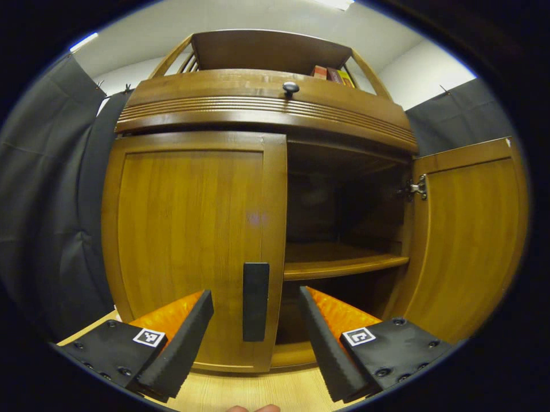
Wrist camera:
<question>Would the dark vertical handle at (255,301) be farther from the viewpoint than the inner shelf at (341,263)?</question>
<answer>no</answer>
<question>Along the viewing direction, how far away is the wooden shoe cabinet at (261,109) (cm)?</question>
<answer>about 24.2cm</answer>
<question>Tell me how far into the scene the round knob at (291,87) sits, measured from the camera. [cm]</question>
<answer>about 23.8cm</answer>
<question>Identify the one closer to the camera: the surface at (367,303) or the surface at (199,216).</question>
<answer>the surface at (199,216)</answer>
